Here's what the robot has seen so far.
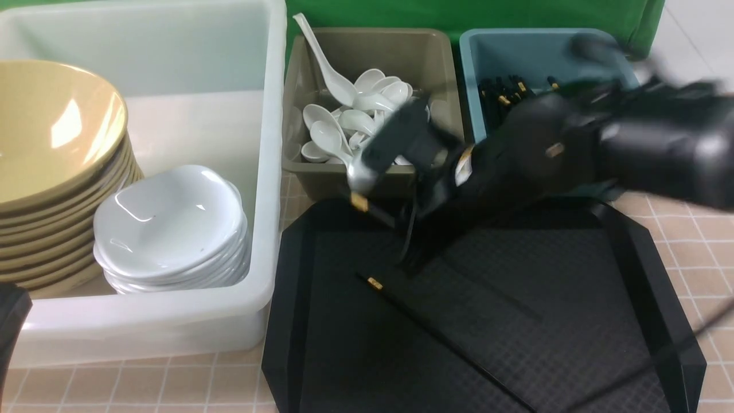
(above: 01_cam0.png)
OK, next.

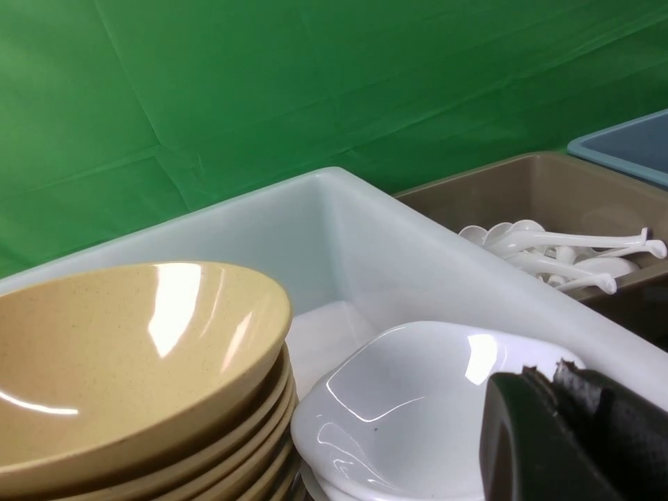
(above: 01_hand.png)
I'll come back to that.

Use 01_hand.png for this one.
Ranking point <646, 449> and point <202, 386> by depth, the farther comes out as point <202, 386>.
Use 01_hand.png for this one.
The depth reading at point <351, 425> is 0.317 m.
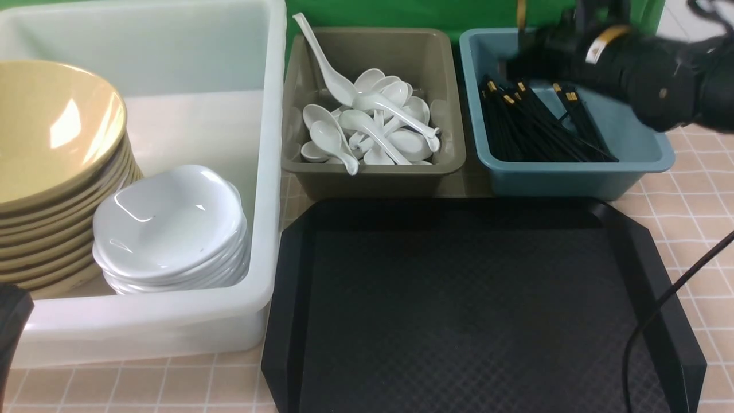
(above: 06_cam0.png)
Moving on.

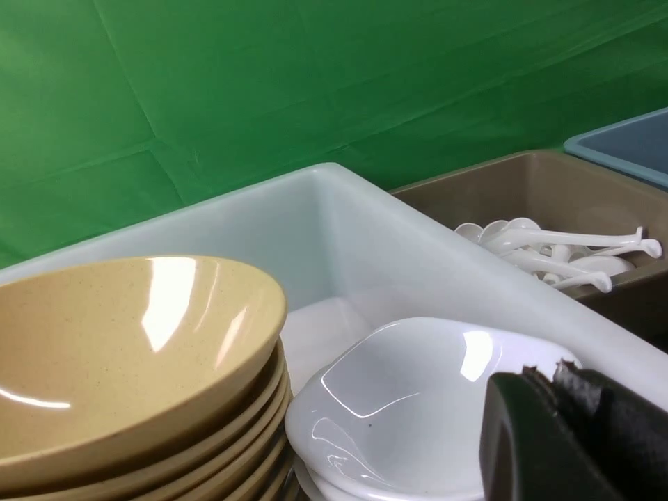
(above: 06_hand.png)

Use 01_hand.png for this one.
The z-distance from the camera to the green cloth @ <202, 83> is 0.624 m.
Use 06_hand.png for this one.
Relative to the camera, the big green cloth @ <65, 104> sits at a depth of 0.593 m.
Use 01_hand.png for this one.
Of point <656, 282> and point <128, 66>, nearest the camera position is point <656, 282>.
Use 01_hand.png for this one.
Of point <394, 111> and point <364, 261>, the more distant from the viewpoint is point <394, 111>.
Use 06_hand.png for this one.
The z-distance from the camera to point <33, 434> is 0.339 m.
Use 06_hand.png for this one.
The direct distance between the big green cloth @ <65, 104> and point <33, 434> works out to 0.362 m.
